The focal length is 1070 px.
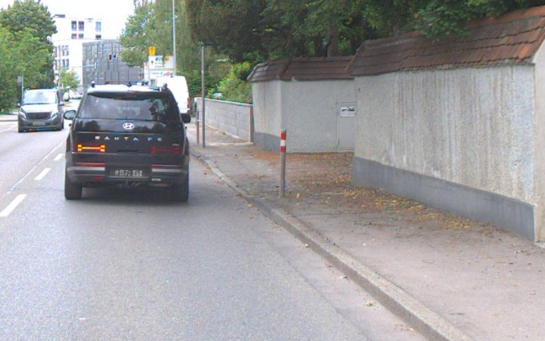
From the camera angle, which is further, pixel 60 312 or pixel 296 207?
pixel 296 207

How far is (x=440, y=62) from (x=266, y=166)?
32.7 ft

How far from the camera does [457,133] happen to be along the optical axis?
1324 cm

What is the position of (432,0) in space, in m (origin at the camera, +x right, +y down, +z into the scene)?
(2.06, -2.10, 14.07)

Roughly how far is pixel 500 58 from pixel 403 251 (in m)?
2.43

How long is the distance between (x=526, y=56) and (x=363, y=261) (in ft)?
8.75

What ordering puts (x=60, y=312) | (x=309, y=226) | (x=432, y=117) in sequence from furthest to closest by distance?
(x=432, y=117) → (x=309, y=226) → (x=60, y=312)

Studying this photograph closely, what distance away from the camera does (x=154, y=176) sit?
15.2 meters

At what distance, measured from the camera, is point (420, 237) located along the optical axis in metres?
11.2

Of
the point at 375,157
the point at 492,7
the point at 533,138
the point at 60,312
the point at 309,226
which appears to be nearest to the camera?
the point at 60,312

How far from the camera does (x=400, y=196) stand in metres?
15.5

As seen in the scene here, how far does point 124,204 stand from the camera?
15828mm

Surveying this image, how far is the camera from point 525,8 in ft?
36.9

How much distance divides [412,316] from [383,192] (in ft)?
28.3

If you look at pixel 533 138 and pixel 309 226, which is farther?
pixel 309 226

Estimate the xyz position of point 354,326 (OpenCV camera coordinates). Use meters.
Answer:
(0.55, 1.02, 7.60)

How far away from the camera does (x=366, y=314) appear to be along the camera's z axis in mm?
8065

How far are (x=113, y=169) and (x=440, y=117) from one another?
4.44 m

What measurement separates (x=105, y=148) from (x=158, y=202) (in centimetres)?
158

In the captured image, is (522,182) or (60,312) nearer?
(60,312)

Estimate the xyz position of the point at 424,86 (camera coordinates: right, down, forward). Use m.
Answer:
(2.00, -1.06, 14.46)

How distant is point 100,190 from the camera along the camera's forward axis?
51.6 ft

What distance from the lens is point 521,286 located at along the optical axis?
8519 millimetres
